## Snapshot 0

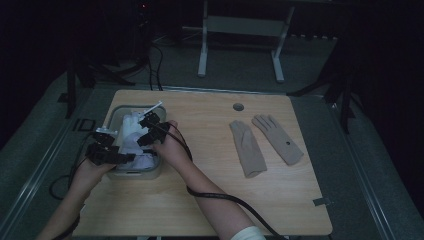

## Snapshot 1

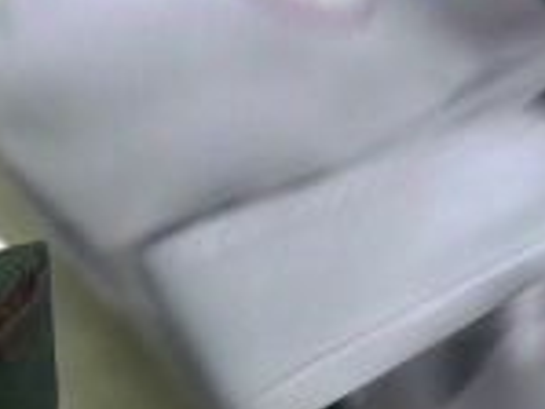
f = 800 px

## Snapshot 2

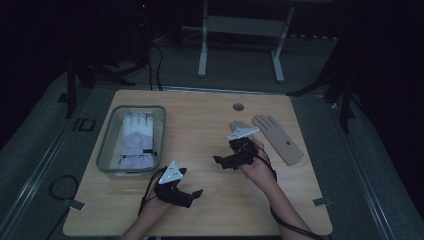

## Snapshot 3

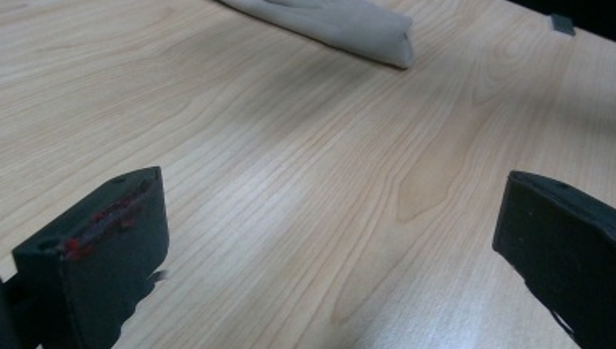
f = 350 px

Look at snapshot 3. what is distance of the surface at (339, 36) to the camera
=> About 0.266 m.
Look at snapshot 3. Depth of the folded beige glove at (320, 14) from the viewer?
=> It's roughly 0.279 m from the lens.
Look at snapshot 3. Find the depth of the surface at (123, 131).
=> It's about 0.174 m away.
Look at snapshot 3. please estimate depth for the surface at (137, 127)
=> About 0.178 m from the camera.
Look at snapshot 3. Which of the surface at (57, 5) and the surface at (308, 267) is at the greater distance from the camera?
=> I'd go with the surface at (57, 5).
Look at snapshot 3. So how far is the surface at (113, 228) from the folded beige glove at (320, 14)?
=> About 0.259 m.
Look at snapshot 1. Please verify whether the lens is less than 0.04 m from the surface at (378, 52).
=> nope
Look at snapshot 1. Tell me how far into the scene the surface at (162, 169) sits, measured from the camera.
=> The camera is 0.097 m from the surface at (162, 169).
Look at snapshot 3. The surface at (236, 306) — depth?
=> 0.128 m or so.
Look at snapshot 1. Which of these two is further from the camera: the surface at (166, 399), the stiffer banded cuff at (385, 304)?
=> I'd go with the surface at (166, 399).
